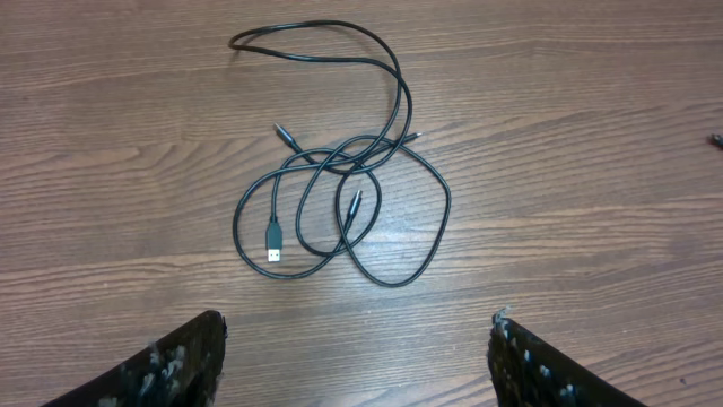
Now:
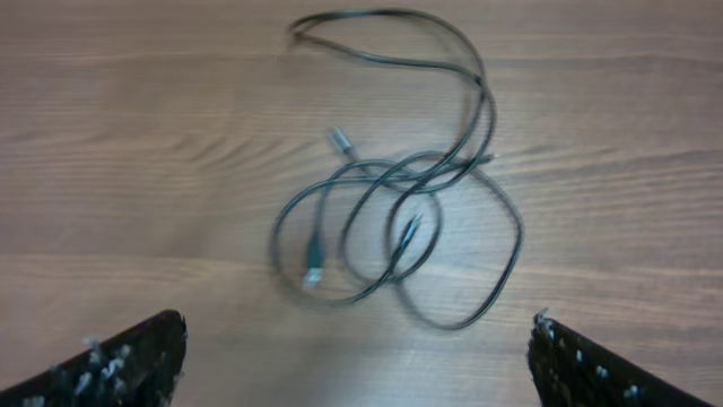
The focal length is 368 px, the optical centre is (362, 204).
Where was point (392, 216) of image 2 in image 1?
[337, 196]
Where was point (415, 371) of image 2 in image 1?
[373, 327]
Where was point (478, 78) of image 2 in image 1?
[395, 72]
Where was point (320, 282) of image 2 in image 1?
[279, 261]
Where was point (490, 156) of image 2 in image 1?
[414, 135]
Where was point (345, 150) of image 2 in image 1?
[288, 144]
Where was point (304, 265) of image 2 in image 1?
[264, 248]
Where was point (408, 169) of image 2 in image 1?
[345, 153]
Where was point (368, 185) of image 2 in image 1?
[313, 172]
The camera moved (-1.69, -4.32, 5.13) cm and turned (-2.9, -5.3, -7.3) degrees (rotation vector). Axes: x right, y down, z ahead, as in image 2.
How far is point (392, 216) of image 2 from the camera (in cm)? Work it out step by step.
Match in image 1: (337, 196)
Lens distortion: small
Without the rotation = (337, 196) rotated by (2.9, 5.3, 7.3) degrees = (373, 176)
Parallax in y = 176 - 216 = -40 px
Pixels from centre = 176 - 204 = -28 px
Depth = (focal length · move down - pixels from centre · move ahead) / parallax = (368 · (-4.32) - (-28) · 5.13) / (-40) = (-1589.76 - (-143.64)) / (-40) = -1446.12 / (-40) = 36.2 cm
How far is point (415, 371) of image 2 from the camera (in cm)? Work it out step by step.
Match in image 1: (373, 327)
Lens distortion: small
Without the rotation = (373, 327) rotated by (2.9, 5.3, 7.3) degrees = (392, 310)
Parallax in y = 310 - 371 = -61 px
Pixels from centre = 310 - 204 = 106 px
Depth = (focal length · move down - pixels from centre · move ahead) / parallax = (368 · (-4.32) - 106 · 5.13) / (-61) = (-1589.76 - 543.78) / (-61) = -2133.54 / (-61) = 35.0 cm
